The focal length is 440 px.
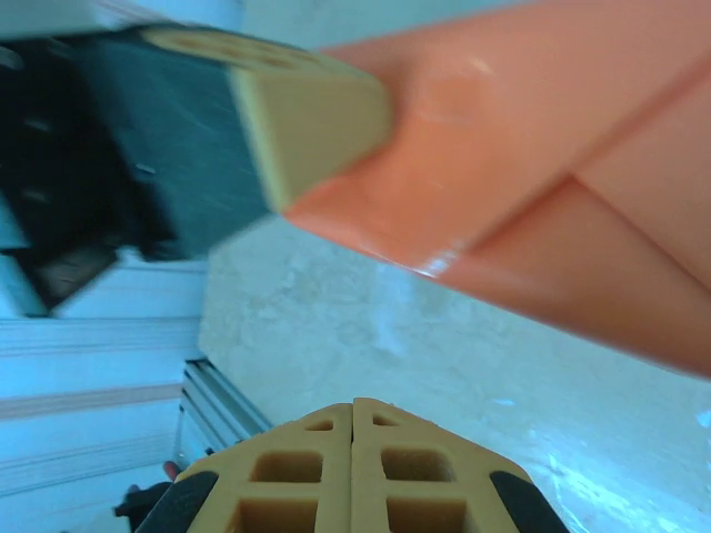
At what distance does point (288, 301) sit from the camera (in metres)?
0.459

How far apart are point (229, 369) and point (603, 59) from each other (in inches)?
21.86

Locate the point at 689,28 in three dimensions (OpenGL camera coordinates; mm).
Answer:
(55, 38, -71)

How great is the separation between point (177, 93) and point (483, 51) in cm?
7.1

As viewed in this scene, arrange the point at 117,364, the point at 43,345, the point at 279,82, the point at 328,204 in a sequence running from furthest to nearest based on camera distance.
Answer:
the point at 117,364, the point at 43,345, the point at 328,204, the point at 279,82

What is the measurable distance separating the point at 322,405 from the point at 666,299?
361 millimetres

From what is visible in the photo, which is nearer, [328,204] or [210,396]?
[328,204]

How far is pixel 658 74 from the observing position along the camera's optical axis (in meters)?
0.073

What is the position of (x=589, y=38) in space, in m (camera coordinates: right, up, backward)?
(0.045, 0.043, -0.082)

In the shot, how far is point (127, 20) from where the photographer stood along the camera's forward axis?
551 millimetres

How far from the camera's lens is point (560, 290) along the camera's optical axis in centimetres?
8.7

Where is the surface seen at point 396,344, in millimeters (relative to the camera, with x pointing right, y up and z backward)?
(33, -62, -333)

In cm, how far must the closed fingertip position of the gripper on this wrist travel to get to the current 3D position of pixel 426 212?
5.2

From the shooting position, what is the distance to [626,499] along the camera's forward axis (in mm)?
207

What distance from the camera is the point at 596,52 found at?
0.266 feet

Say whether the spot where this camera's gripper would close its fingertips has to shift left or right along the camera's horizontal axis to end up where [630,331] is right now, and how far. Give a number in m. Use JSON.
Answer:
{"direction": "right", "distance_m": 0.050}

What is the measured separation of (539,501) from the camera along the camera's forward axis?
5.7 cm

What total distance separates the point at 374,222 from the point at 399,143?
0.022 metres

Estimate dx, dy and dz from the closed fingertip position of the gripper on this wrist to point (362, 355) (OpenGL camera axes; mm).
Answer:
(7, -42, -268)

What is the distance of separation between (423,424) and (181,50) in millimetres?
98

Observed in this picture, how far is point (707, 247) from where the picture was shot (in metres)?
0.067

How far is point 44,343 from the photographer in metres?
0.570

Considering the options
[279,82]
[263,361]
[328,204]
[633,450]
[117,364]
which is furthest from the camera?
[117,364]

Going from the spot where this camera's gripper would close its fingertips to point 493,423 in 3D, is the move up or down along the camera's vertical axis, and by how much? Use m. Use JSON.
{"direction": "down", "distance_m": 0.063}

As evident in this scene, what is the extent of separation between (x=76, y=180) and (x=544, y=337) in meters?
0.230

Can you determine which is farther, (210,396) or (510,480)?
(210,396)

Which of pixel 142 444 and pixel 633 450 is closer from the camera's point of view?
pixel 633 450
